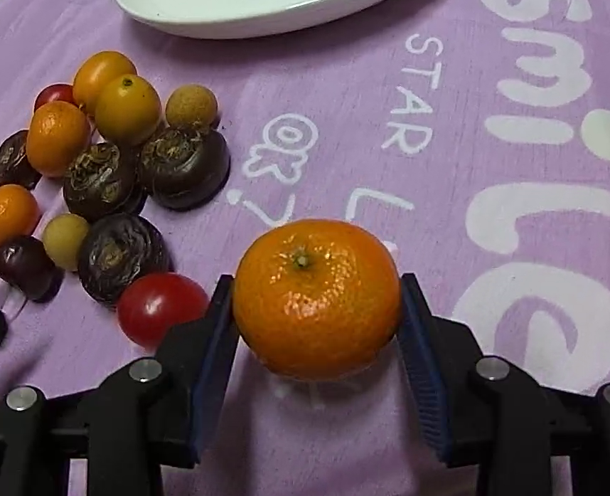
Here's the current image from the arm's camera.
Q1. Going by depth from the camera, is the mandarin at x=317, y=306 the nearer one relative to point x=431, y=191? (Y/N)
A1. Y.

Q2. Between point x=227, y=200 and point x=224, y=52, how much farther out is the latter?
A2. 51 millimeters.

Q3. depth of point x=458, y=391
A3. 74 millimeters.

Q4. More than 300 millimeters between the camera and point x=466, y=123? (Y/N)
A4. N.

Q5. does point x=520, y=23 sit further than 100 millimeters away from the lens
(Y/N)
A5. Y.

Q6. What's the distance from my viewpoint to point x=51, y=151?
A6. 192 millimeters.

